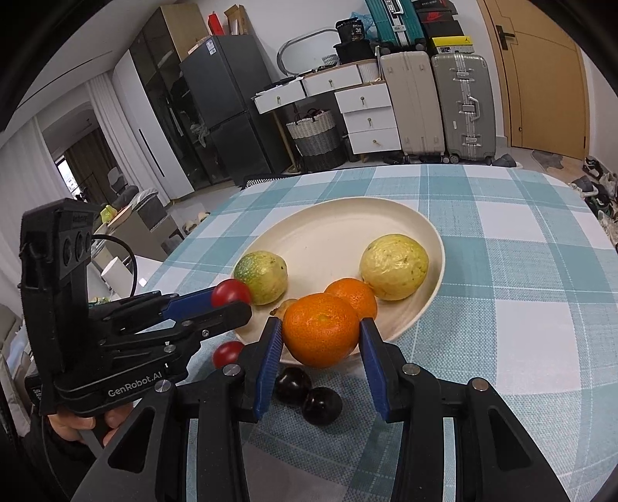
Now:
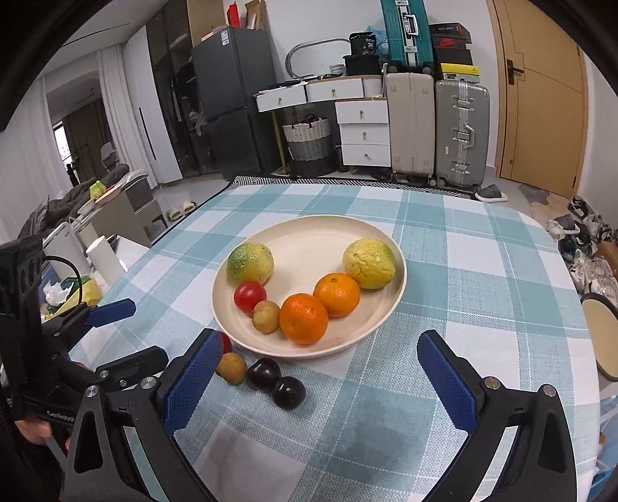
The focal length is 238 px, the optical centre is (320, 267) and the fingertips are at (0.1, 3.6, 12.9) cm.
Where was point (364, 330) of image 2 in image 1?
[404, 323]
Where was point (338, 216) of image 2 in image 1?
[356, 197]
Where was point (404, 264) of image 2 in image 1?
[439, 239]
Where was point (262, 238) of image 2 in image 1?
[278, 233]
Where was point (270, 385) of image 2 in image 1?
[299, 399]
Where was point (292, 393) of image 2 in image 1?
[326, 407]
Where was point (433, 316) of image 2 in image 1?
[478, 295]
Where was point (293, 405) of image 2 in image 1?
[328, 420]
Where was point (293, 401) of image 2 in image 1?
[328, 415]
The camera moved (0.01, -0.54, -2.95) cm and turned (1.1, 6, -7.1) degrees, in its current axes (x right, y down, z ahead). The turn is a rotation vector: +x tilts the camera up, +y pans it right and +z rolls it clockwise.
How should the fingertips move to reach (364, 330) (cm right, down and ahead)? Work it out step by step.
Same point in image 1: (404, 323)
Lens distortion: small
Without the rotation = (404, 323) rotated by (-1.1, -6, 7.1) degrees = (370, 334)
Disparity in x = 370 - 364 = 6 px, too small to triangulate
Depth ≈ 18.5 cm
Right of the camera ≈ 3.6 cm
Down from the camera ≈ 5.1 cm
From the fingertips = (right, down, depth) - fingertips = (3.6, 5.1, 18.5) - (0.1, 3.6, 12.9) = (3.5, 1.5, 5.6) cm
If I closed now, would that point be between the fingertips? no
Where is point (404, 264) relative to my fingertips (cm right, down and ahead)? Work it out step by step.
Same point in image 1: (439, 239)
Lens distortion: small
Without the rotation = (439, 239) rotated by (-1.1, -6, 7.1) degrees = (411, 257)
Disparity in x = 411 - 404 = 7 px, too small to triangulate
Depth ≈ 20.4 cm
Right of the camera ≈ 7.5 cm
Down from the camera ≈ -0.3 cm
From the fingertips = (right, down, depth) - fingertips = (7.5, -0.3, 20.4) - (0.1, 3.6, 12.9) = (7.4, -3.9, 7.5) cm
If I closed now, would that point be between the fingertips? no
